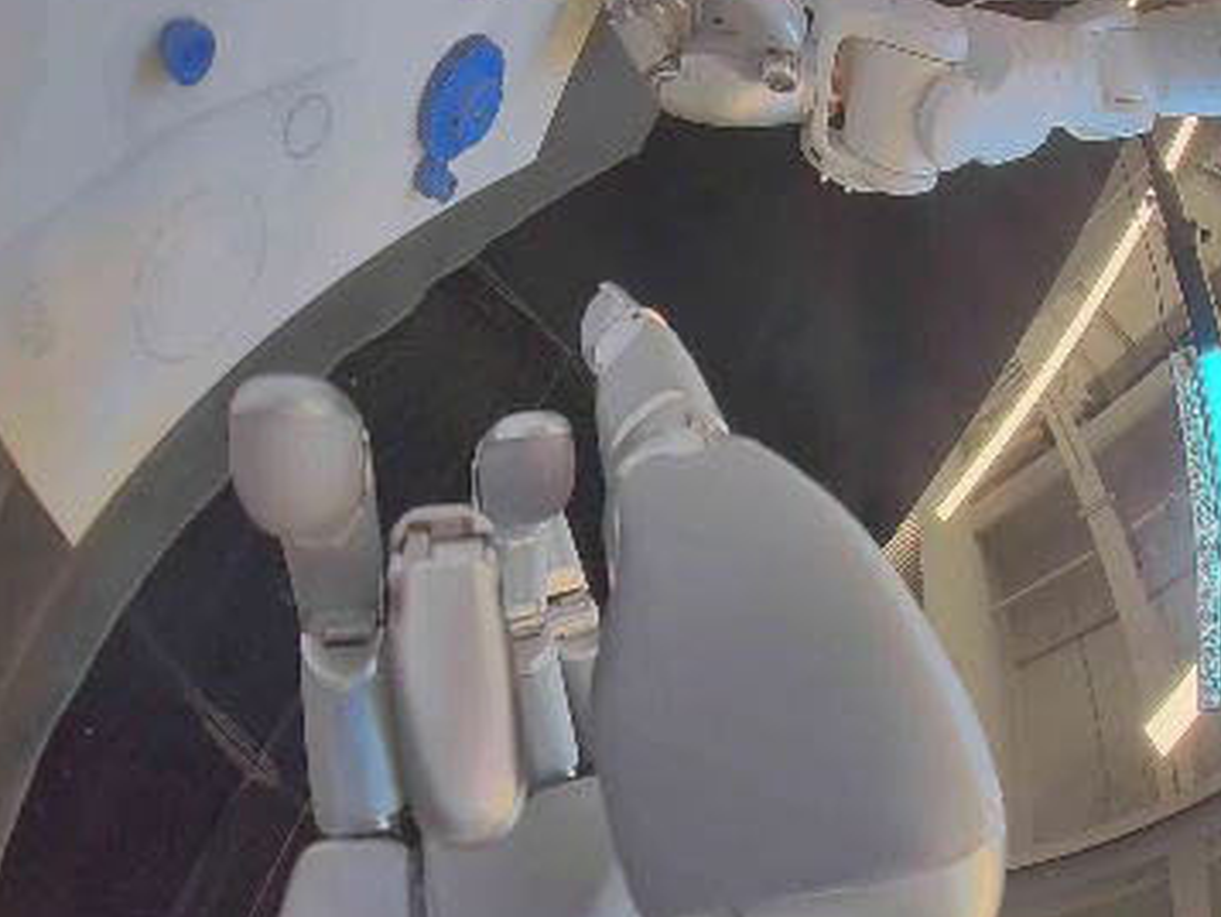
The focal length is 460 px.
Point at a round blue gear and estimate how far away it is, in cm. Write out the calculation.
Pixel: (456, 111)
Opposite edges: (432, 159), (490, 42)
Size in pixels = √((490 − 432)² + (159 − 42)²) = 131 px
Physical size ≈ 6.0 cm
Depth = focal length × physical size ÷ size in pixels = 460 × 6.0 ÷ 131 = 21.1 cm
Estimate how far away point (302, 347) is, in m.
0.213
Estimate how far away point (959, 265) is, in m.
0.998
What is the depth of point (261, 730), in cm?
47.0
